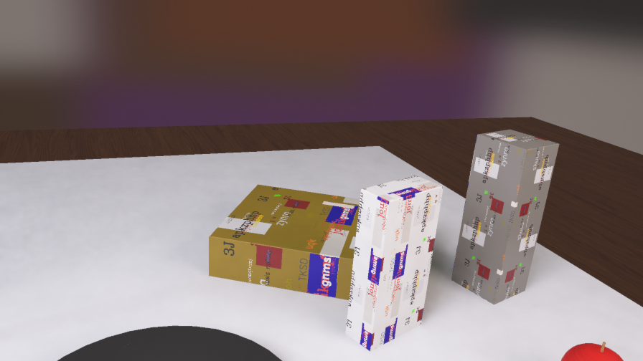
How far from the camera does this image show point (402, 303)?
601 mm

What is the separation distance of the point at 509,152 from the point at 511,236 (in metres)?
0.10

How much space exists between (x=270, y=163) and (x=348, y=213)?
0.41 metres

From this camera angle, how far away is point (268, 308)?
0.65m

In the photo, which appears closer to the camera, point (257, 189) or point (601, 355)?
point (601, 355)

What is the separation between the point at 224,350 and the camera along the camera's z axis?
55.1 centimetres

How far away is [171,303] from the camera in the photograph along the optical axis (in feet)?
2.12

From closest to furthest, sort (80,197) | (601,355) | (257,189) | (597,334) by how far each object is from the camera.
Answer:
1. (601,355)
2. (597,334)
3. (257,189)
4. (80,197)

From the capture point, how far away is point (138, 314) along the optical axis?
0.62m

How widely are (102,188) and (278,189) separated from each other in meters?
0.33

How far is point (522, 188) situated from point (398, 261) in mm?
191

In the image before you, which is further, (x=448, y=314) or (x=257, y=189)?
(x=257, y=189)

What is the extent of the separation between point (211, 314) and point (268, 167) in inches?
21.10

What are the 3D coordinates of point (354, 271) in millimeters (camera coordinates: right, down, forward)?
(35, 98, 586)

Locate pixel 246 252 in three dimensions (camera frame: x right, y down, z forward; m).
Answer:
(-0.095, 0.091, 0.689)

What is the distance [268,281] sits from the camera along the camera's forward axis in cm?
69.6

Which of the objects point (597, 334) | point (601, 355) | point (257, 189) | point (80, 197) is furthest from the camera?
point (80, 197)

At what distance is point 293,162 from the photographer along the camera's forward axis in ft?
3.87

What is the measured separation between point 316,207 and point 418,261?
0.799 feet

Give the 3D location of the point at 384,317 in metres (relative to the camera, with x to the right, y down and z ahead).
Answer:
(0.067, 0.148, 0.587)

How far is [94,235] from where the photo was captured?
0.80 meters

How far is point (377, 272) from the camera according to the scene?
0.56 meters
